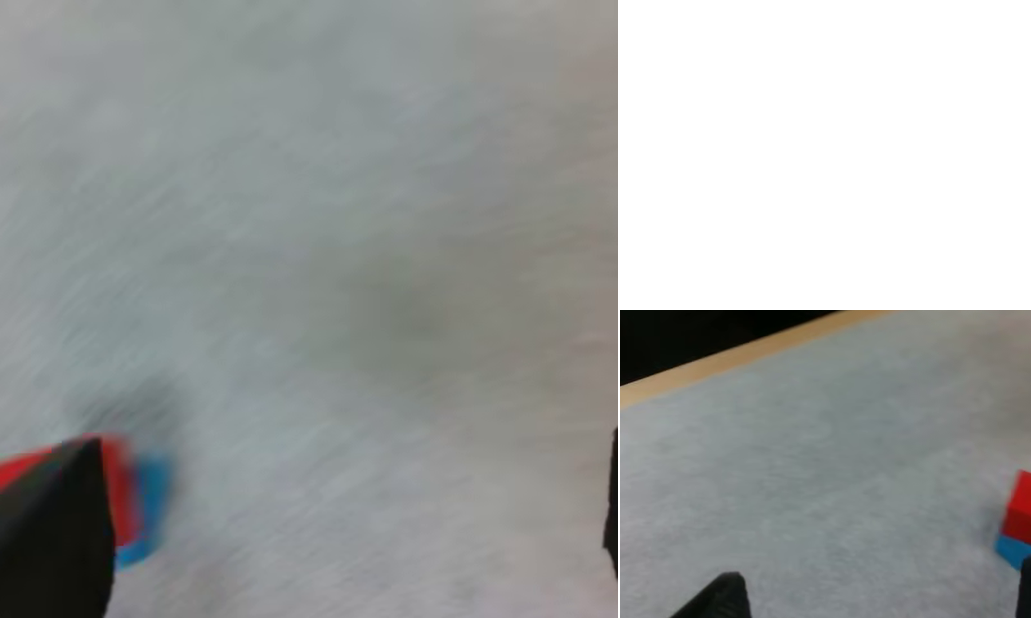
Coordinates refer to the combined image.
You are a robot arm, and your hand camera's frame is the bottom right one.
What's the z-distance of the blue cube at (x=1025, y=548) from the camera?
341 millimetres
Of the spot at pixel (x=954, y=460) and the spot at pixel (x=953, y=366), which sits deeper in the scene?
the spot at pixel (x=953, y=366)
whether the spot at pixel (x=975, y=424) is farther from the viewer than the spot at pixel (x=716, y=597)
yes
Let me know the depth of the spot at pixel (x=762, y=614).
378 millimetres
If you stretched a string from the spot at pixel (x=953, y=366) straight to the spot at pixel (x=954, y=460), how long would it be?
122 millimetres
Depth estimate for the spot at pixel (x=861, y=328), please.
565 millimetres
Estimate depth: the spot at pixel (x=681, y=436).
511 millimetres
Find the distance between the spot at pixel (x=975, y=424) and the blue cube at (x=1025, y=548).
149 millimetres
